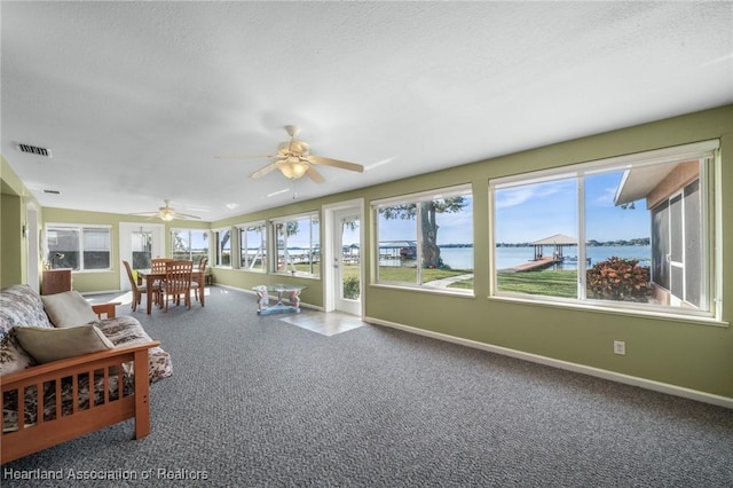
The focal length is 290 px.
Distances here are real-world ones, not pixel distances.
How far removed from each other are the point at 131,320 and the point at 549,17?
4.38m

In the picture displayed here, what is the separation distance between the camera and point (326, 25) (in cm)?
134

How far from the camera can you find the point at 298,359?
3168mm

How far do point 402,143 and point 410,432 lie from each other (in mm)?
2416

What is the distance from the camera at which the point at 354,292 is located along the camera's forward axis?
5355 mm

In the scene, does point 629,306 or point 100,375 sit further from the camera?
point 629,306

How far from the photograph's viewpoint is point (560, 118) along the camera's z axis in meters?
2.34

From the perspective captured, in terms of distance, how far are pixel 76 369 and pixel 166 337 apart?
2566 millimetres

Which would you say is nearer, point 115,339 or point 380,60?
point 380,60

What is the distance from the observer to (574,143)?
2.79 metres

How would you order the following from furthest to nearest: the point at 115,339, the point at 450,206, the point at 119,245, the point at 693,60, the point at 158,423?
the point at 119,245 → the point at 450,206 → the point at 115,339 → the point at 158,423 → the point at 693,60

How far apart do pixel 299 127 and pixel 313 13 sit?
3.84ft

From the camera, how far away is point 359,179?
4223 mm

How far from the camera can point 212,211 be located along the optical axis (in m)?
7.25

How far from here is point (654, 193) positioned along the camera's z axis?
8.55 feet

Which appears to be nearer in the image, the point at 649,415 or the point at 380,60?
the point at 380,60

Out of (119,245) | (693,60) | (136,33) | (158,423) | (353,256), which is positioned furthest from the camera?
(119,245)

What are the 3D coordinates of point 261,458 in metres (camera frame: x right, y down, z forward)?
(-0.61, 1.25, 1.69)

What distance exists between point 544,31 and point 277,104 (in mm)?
1601

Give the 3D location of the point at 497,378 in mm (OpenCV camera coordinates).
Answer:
(1208, 1239, 2680)

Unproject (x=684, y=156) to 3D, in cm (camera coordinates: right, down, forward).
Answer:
(253, -70, 232)

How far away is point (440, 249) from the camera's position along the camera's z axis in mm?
4043

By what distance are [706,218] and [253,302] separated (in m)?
6.69
